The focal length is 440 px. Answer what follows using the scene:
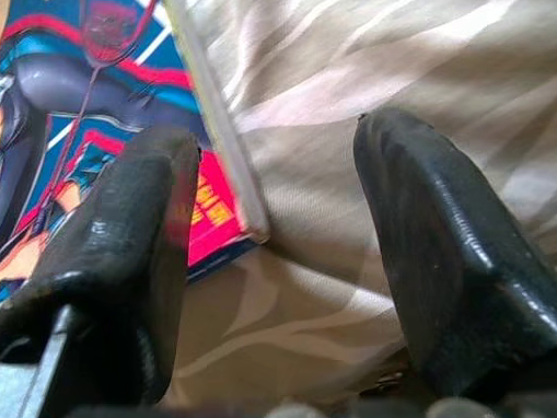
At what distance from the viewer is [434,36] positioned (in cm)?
11.1

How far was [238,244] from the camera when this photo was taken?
0.456ft

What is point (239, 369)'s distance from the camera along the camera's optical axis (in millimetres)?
149

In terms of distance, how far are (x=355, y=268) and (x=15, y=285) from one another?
0.135 meters

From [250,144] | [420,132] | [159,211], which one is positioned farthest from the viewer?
[250,144]

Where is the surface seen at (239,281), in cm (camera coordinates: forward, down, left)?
(14.3, 2.4, 1.3)

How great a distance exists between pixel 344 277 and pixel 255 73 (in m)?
0.069

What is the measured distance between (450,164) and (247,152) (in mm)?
74

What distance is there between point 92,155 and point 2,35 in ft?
0.292

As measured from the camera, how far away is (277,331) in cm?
14.5

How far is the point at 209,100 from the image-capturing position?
14.1 centimetres

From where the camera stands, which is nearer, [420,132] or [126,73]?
[420,132]

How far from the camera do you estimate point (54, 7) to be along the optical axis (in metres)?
0.177

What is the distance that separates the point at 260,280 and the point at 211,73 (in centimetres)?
6.9

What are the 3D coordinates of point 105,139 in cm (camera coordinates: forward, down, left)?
(15.8, -2.6, 6.4)

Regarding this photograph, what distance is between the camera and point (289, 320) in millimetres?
143

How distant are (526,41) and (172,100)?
106 millimetres

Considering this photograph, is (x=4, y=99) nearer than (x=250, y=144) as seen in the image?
No

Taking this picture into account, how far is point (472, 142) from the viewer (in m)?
0.112

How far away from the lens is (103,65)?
16.1 centimetres

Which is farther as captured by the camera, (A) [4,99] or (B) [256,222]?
(A) [4,99]

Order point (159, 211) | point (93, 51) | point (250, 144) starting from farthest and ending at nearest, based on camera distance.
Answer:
point (93, 51) > point (250, 144) > point (159, 211)

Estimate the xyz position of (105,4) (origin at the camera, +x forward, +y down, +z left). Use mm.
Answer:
(163, -78, 67)
